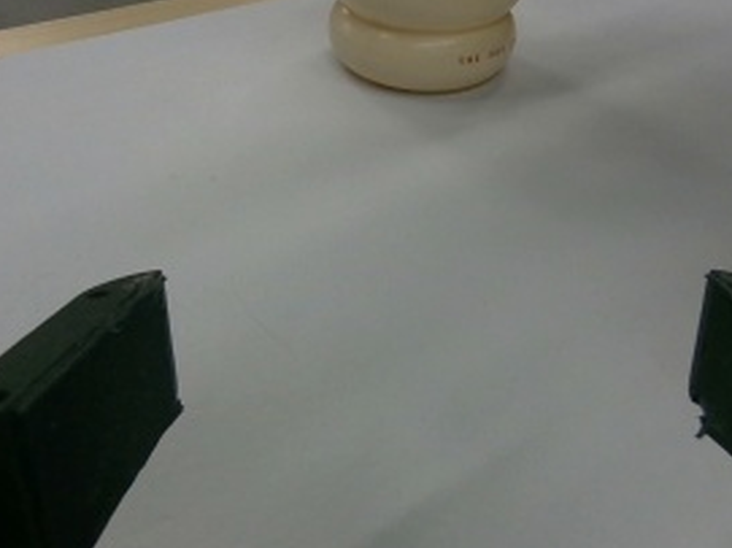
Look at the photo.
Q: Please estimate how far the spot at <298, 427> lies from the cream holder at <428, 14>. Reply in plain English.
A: Measured point to point, the spot at <298, 427> and the cream holder at <428, 14> are 20.3 centimeters apart.
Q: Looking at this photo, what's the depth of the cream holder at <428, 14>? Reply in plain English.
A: Seen from the camera, the cream holder at <428, 14> lies at a depth of 27.4 centimeters.
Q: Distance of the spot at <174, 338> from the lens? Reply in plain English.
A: In this image, the depth of the spot at <174, 338> is roughly 19.0 centimeters.
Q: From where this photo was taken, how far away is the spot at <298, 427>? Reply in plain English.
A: The depth of the spot at <298, 427> is 17.1 centimeters.
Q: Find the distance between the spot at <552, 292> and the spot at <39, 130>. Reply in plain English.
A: Between the spot at <552, 292> and the spot at <39, 130>, the distance is 24.2 centimeters.
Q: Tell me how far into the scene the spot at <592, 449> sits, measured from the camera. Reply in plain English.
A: The depth of the spot at <592, 449> is 16.8 centimeters.
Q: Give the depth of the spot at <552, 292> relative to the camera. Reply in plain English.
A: The spot at <552, 292> appears at a camera distance of 21.1 centimeters.
